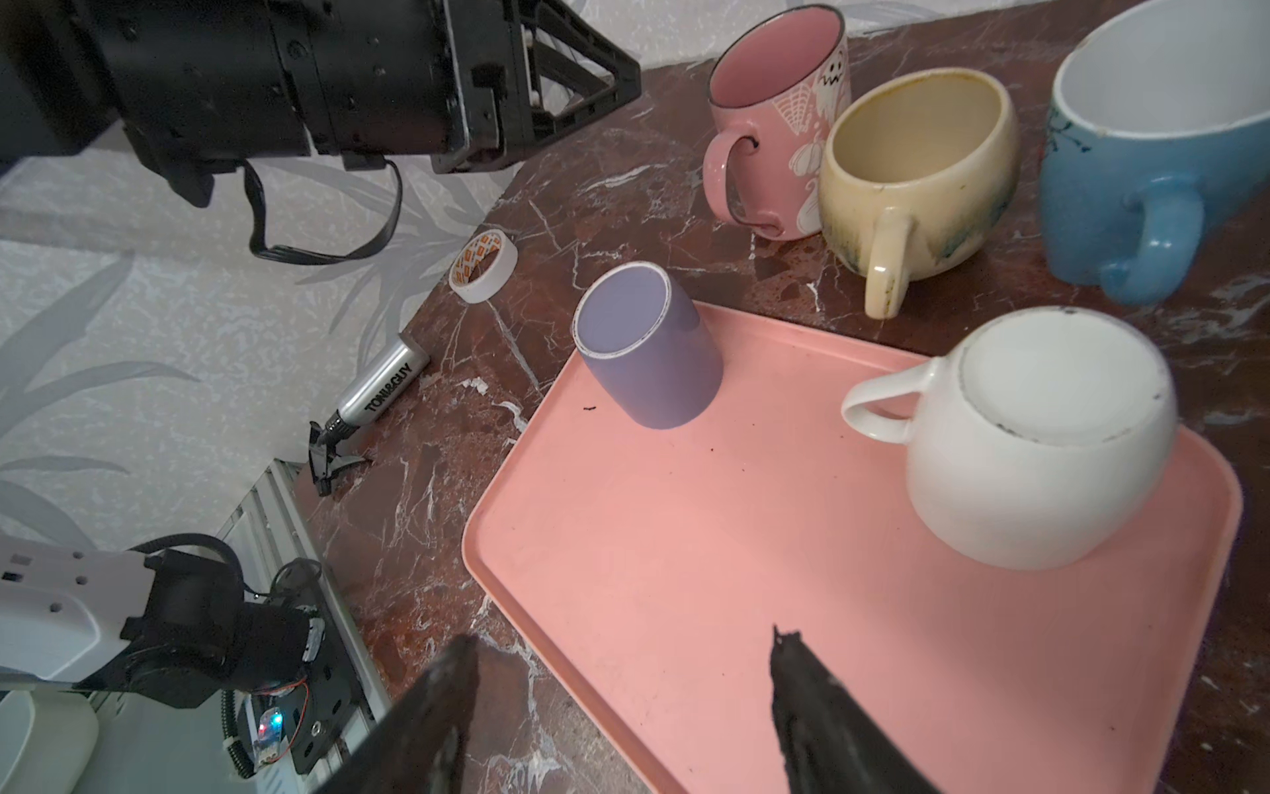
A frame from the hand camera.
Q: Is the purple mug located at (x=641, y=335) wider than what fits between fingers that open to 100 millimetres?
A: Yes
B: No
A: B
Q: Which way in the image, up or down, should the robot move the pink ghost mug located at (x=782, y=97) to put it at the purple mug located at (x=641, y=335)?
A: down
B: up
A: A
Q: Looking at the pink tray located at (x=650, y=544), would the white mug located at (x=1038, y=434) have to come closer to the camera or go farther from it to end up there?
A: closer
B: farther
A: B
